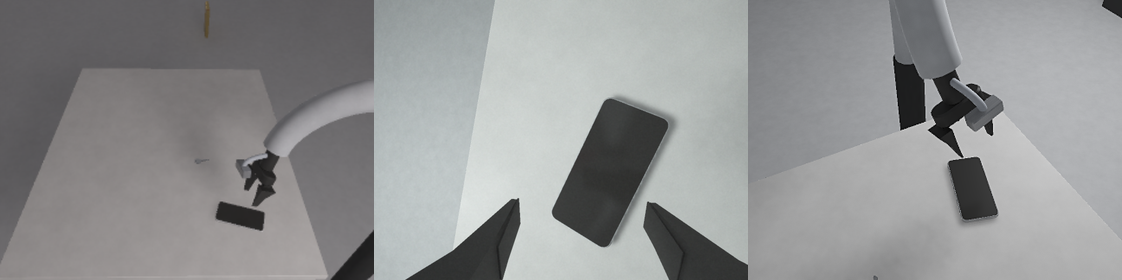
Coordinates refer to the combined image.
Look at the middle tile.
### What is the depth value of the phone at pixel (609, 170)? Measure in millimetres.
Close to 212 millimetres.

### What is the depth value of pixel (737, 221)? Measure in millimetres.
Close to 185 millimetres.

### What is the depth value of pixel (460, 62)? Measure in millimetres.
Close to 1303 millimetres.

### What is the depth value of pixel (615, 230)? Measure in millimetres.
Close to 206 millimetres.

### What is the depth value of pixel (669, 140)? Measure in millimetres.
Close to 205 millimetres.

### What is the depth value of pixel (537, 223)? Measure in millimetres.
Close to 239 millimetres.

